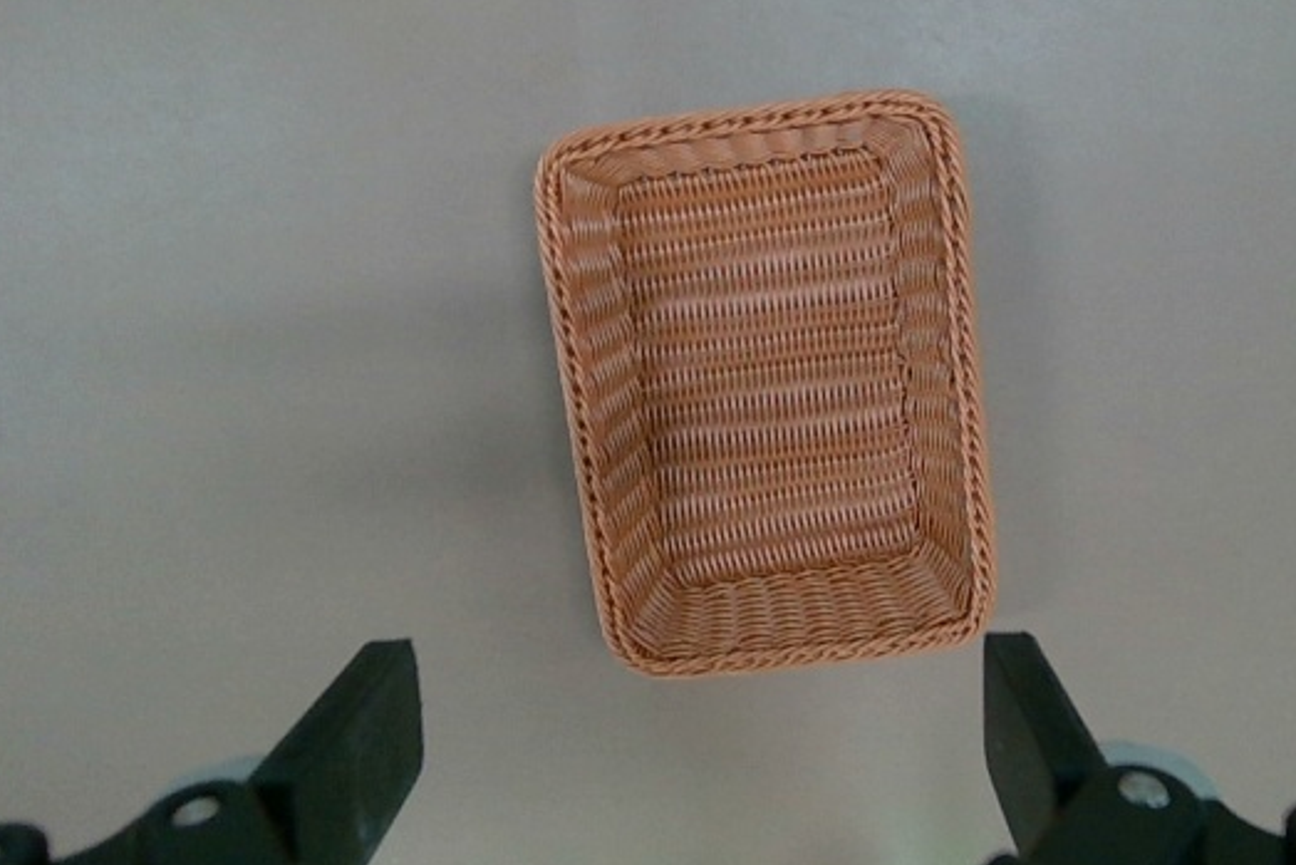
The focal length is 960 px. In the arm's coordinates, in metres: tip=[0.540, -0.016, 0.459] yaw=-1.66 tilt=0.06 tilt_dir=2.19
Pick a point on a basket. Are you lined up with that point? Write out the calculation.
Basket: at (757, 268)
Where the gripper would land: (776, 287)
Offset right in the image ≈ -0.012 m
Offset up in the image ≈ 0.012 m
Image right, in the arm's axes = (cos(yaw), sin(yaw)) = (cos(-1.66), sin(-1.66)) = (-0.089, -0.996)
Image up, in the arm's axes = (-sin(yaw), cos(yaw)) = (0.996, -0.089)
Move = offset right × image right + offset up × image up = -0.012 × (-0.089, -0.996) + 0.012 × (0.996, -0.089) = (0.013, 0.011) m
Target = tip + move = (0.540, -0.016) + (0.013, 0.011) = (0.553, -0.005) m
Length of the move = √(0.013² + 0.011²) = 0.017 m
Lined up (within 0.02 m)? 0.017 < 0.02, so yes
